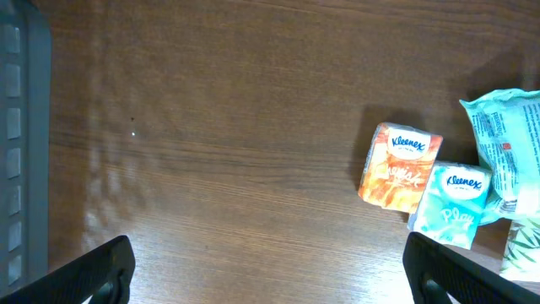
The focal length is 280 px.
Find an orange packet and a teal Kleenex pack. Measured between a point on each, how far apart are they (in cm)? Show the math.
Orange packet: pixel (403, 150), depth ≈ 24.3 cm
Teal Kleenex pack: pixel (445, 219), depth ≈ 24.4 cm
Difference in the image plane ≈ 7.3 cm
Depth difference = 24.4 − 24.3 = 0.1 cm
Distance = √(difference in the image plane² + depth difference²) = √(7.3² + 0.1²) = 7.3 cm
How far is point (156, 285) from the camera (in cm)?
32.0
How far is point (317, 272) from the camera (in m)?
0.30
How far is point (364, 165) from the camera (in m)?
0.28
